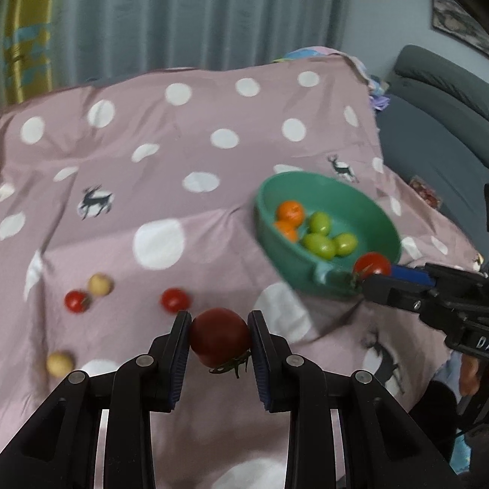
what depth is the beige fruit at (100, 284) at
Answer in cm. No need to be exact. 24 cm.
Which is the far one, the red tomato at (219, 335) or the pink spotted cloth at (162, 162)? The pink spotted cloth.
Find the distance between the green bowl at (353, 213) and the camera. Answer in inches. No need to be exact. 13 in.
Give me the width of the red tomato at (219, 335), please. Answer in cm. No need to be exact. 3 cm.
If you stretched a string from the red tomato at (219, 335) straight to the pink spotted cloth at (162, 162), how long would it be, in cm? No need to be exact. 44 cm.
